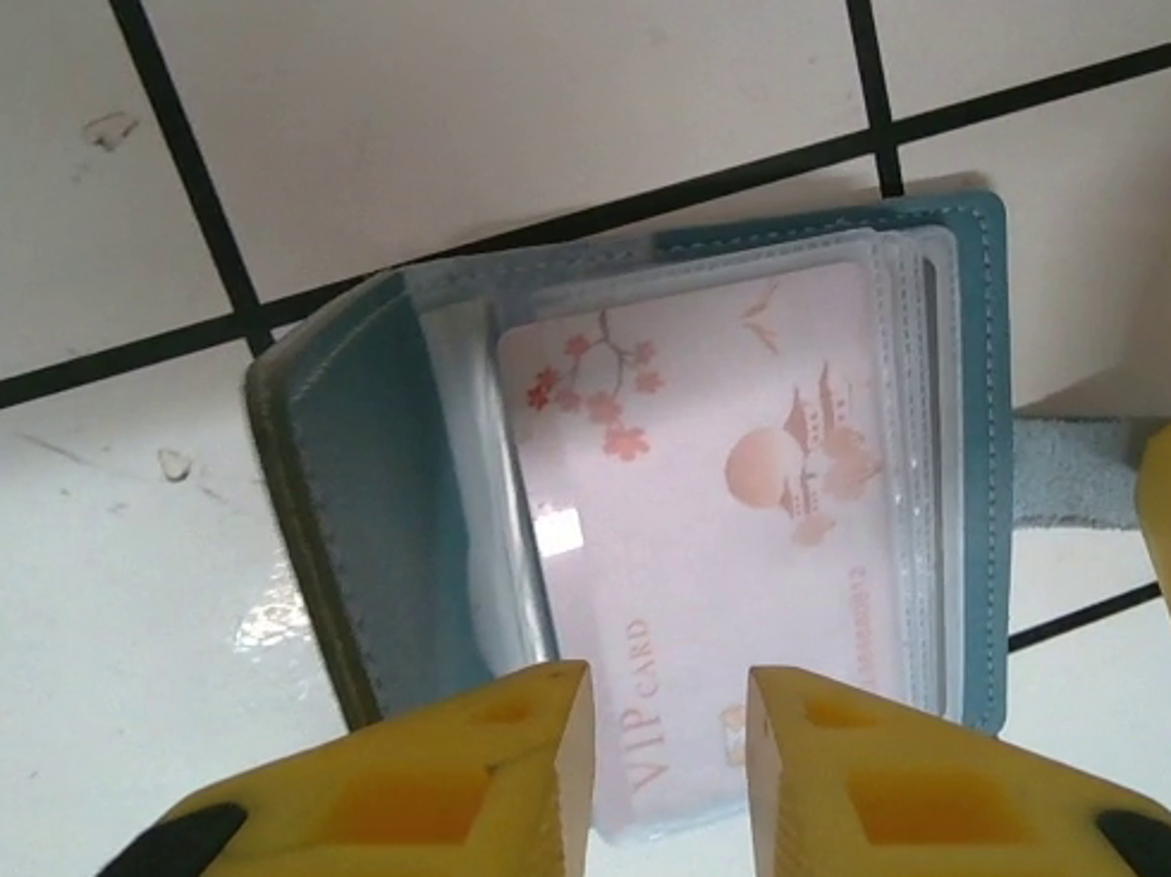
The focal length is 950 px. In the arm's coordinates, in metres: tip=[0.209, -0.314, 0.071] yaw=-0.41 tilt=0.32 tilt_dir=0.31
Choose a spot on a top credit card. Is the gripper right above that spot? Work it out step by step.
Top credit card: at (710, 503)
Where the gripper would land: (589, 513)
Gap right in the picture ≈ 0.018 m
Gap up in the picture ≈ 0.000 m
Picture right, in the arm's axes = (cos(yaw), sin(yaw)) = (cos(-0.41), sin(-0.41)) = (0.917, -0.399)
Picture up, in the arm's axes = (-sin(yaw), cos(yaw)) = (0.399, 0.917)
Move = gap right · picture right + gap up · picture up = 0.018 · (0.917, -0.399) + 0.000 · (0.399, 0.917) = (0.017, -0.007) m
New position = tip + move = (0.209, -0.314) + (0.017, -0.007) = (0.226, -0.321) m
Length of the move = √(0.017² + (-0.007)²) = 0.018 m
Lined up (within 0.02 m)? 0.018 < 0.02, so yes
